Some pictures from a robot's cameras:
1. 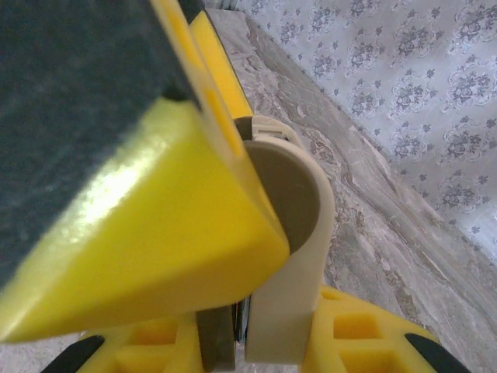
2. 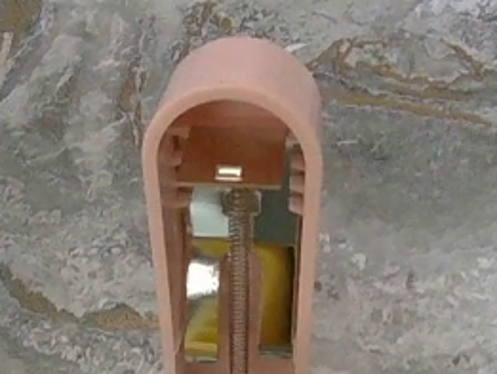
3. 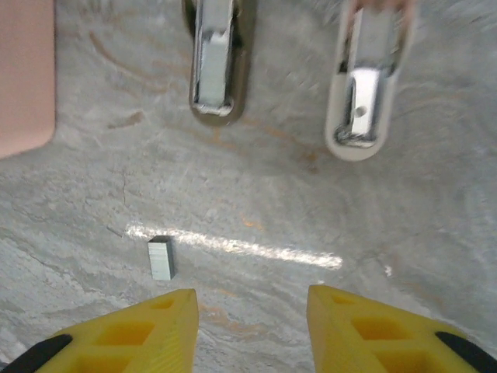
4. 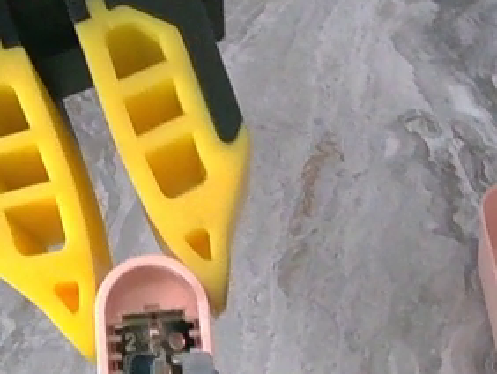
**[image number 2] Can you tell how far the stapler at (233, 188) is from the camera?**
Seen from the camera, the stapler at (233, 188) lies at a depth of 0.096 m.

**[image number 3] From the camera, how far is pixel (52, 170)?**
The z-distance from the camera to pixel (52, 170) is 0.187 m.

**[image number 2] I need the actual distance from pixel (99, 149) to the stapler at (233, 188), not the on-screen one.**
Pixel (99, 149) and the stapler at (233, 188) are 0.074 m apart.

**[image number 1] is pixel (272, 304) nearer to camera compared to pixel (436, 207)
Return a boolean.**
true

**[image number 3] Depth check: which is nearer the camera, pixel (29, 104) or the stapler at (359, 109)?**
Checking pixel (29, 104) against the stapler at (359, 109), the one with less depth is the stapler at (359, 109).

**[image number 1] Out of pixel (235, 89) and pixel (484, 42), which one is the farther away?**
For pixel (235, 89) versus pixel (484, 42), the deeper object is pixel (484, 42).

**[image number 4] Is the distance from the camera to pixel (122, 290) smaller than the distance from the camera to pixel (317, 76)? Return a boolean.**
true

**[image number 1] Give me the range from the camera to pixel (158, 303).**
The distance from the camera to pixel (158, 303) is 0.041 m.

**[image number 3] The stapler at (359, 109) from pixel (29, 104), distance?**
The straight-line distance between the stapler at (359, 109) and pixel (29, 104) is 0.163 m.

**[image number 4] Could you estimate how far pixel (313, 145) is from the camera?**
The range from the camera to pixel (313, 145) is 0.436 m.

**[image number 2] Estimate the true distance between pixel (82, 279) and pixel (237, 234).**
The direct distance between pixel (82, 279) and pixel (237, 234) works out to 0.061 m.

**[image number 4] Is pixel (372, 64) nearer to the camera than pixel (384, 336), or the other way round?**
Comparing pixel (384, 336) and pixel (372, 64), the smaller distance from the camera belongs to pixel (384, 336).

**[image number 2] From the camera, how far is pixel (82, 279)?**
By my estimate, pixel (82, 279) is 0.151 m from the camera.

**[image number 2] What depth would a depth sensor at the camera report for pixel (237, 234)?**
From the lens, pixel (237, 234) is about 0.101 m away.

